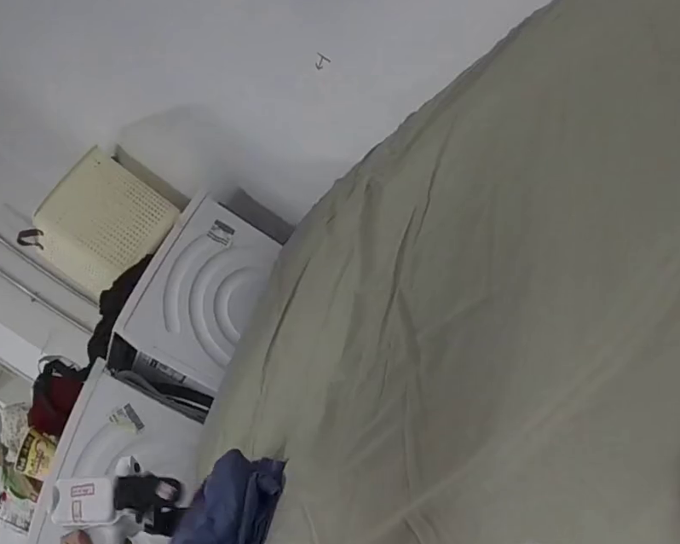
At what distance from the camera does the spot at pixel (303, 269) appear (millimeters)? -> That's 1042 mm.
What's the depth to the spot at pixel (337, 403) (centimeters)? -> The camera is 48.4 cm from the spot at pixel (337, 403).
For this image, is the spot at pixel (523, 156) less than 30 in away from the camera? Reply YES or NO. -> YES
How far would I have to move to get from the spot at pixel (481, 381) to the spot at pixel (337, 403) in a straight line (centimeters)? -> 22.3 cm or so.
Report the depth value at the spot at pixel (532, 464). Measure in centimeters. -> The depth is 21.6 cm.
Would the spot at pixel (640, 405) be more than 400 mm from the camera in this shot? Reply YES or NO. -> NO
